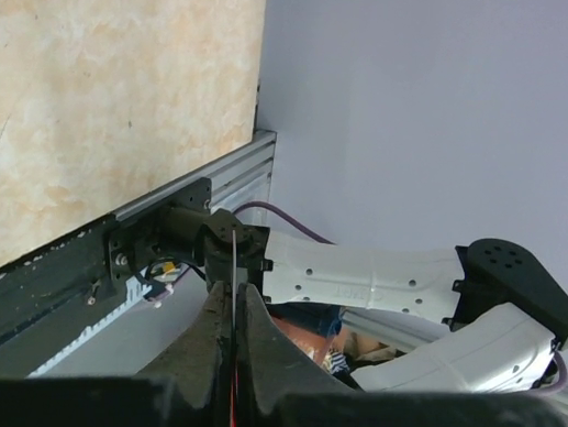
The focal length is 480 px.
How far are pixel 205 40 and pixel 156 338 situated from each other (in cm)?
39.3

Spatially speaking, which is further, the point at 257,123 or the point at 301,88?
the point at 257,123

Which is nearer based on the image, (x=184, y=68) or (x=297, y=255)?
(x=297, y=255)

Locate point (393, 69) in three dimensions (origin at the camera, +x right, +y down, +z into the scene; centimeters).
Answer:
(15.4, -20.3, 70.1)

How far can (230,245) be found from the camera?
0.481 metres

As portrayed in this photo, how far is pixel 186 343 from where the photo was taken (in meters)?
0.091

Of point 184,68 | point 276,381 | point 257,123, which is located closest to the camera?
point 276,381

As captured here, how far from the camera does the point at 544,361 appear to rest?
16.65 inches

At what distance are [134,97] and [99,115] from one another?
0.163 ft

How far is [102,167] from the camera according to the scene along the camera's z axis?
0.450 metres

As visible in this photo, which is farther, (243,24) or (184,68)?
(243,24)

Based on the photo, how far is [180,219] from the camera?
1.753 feet

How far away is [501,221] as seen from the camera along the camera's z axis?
718 mm

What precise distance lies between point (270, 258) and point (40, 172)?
0.750 ft

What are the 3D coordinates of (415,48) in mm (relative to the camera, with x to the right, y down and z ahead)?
(179, -225, 680)

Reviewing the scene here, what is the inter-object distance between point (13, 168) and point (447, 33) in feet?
1.838

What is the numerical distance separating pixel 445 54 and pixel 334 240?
0.341 metres

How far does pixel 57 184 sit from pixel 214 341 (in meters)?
0.362

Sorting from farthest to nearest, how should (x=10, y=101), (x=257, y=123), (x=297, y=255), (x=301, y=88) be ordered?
(x=257, y=123) → (x=301, y=88) → (x=297, y=255) → (x=10, y=101)

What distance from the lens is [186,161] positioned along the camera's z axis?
58.8 cm

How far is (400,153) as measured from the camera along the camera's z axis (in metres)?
0.743

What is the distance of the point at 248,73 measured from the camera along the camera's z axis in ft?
2.209

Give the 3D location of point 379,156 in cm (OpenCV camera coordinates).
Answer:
(14.6, -8.7, 75.8)
